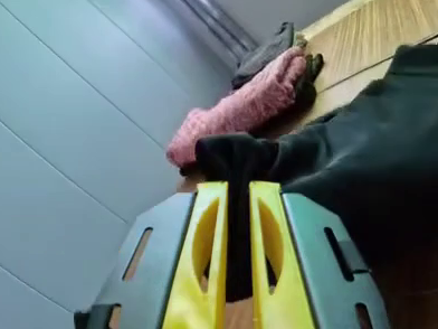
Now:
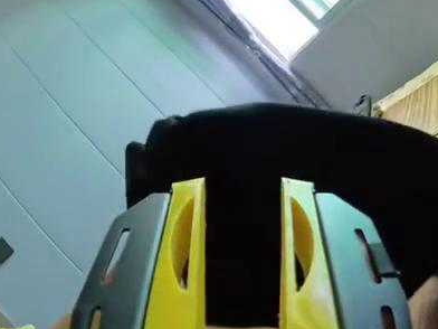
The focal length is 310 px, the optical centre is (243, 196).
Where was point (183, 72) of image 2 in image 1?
[84, 7]
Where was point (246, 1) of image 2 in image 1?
out of view
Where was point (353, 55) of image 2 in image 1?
out of view
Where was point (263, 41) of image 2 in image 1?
out of view
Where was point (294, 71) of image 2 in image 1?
out of view
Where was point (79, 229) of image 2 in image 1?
out of view
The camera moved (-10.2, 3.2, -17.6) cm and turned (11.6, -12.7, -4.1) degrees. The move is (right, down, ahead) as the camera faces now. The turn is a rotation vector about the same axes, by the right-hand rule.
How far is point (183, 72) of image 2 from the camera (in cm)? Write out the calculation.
In image 1: (84, 7)
Lens distortion: too large to triangulate
Depth by eye ~ 232.6 cm
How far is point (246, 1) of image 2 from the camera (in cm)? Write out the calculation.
In image 1: out of view, so can't triangulate
Depth by eye ~ 252.8 cm
